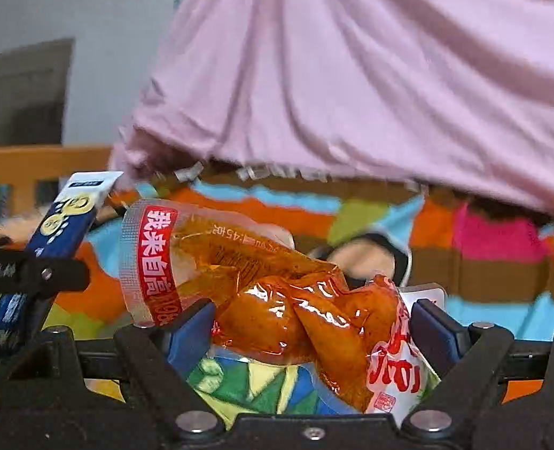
Is the distance from the camera to the orange pouch at pixel <283, 302> greater than the distance to the pink sheet at pixel <444, 28>?
Options: No | Yes
Answer: No
Find the depth of pixel <116, 105>.
Options: 42.7 cm | 116.3 cm | 70.5 cm
Answer: 116.3 cm
In terms of distance from the camera, does pixel <435, 209> exceed pixel <52, 53>?
Options: No | Yes
Answer: No
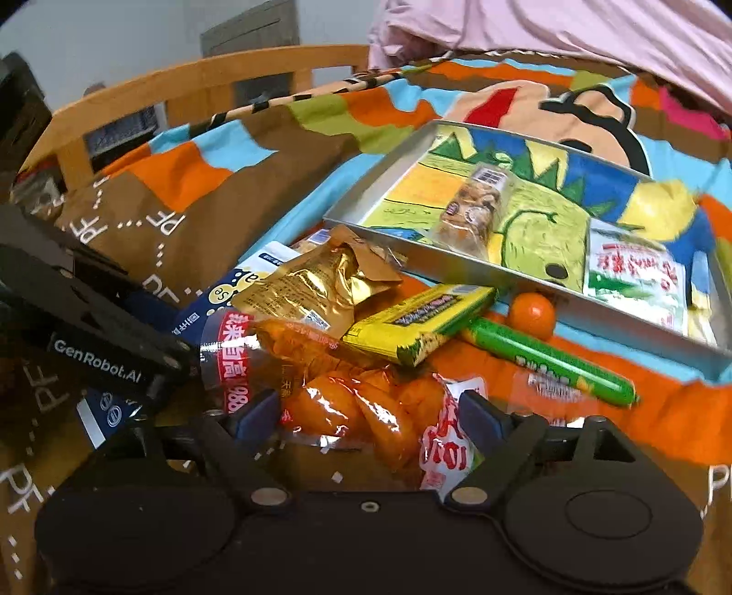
Is the distance from the camera to the wooden bed rail at pixel <182, 92> greater than the distance to the yellow packet at pixel <421, 320>?
Options: No | Yes
Answer: Yes
Find the depth of the small orange at pixel <530, 315>.
Options: 7.1 cm | 4.2 cm | 11.8 cm | 19.8 cm
Answer: 19.8 cm
In terms of distance from the camera, does pixel <128, 70> exceed the green stick at pixel <549, 361>?
Options: Yes | No
Answer: Yes
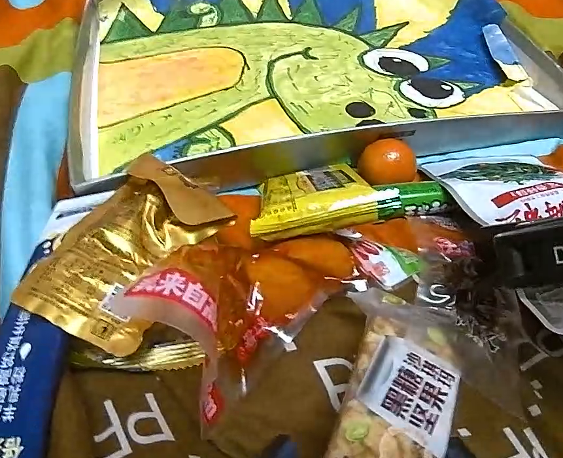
Is the distance from the camera to the small orange at pixel <386, 160> greater than the distance to the blue stick at pixel <9, 421>?
Options: No | Yes
Answer: Yes
Find the depth of the nut bag at pixel <388, 453>.
Options: 12.4 cm | 18.4 cm
Answer: 12.4 cm
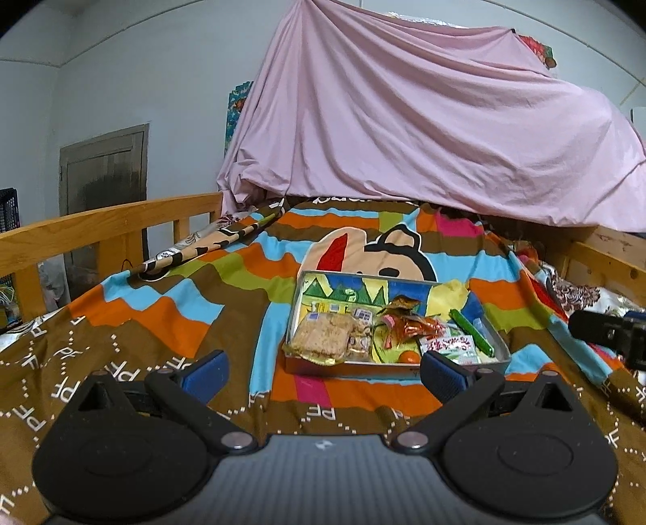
Is the distance from the camera to the striped cartoon bedspread at pixel <162, 323> greater than the distance to the green stick at pixel <473, 331>?
Options: Yes | No
Answer: No
Find the depth of the pink sheet at pixel <424, 121>.
Options: 142.7 cm | 77.7 cm | 42.3 cm | 262.3 cm
Answer: 77.7 cm
